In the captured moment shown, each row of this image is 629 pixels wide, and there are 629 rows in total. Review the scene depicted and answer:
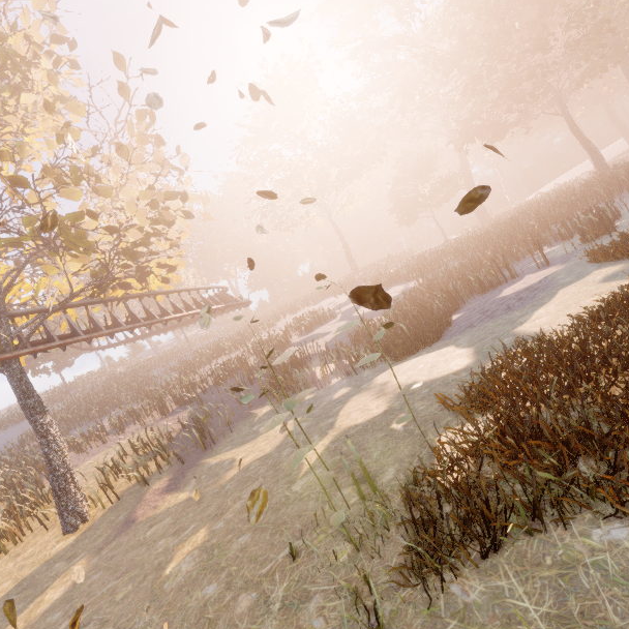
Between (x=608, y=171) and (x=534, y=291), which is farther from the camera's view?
(x=608, y=171)

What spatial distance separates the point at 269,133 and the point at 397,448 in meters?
39.9

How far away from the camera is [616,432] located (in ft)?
10.7

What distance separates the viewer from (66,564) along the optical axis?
9.51 m

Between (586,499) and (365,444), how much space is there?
3.95 meters

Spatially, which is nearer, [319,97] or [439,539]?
[439,539]

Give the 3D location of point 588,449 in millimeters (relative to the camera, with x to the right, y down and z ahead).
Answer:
(2689, 1321, 3241)

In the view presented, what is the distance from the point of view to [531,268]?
15113 millimetres

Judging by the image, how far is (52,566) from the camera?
9.81 meters

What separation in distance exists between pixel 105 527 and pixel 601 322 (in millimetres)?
14334

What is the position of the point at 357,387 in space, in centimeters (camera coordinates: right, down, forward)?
(147, 246, 1126)

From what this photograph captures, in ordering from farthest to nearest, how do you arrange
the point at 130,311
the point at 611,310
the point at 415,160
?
the point at 415,160
the point at 130,311
the point at 611,310

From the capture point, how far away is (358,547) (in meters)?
4.03

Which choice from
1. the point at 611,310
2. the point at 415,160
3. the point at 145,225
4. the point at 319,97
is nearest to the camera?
the point at 611,310

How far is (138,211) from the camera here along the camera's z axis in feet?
39.0

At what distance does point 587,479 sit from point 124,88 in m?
14.0

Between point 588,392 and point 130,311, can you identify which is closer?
point 588,392

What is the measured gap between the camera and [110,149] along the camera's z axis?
1197 cm

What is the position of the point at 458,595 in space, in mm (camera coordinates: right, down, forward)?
(1249, 2422, 2881)

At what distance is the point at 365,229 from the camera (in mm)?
68031

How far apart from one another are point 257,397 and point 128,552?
8408 mm

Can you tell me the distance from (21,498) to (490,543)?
21789 mm

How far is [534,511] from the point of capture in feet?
10.1
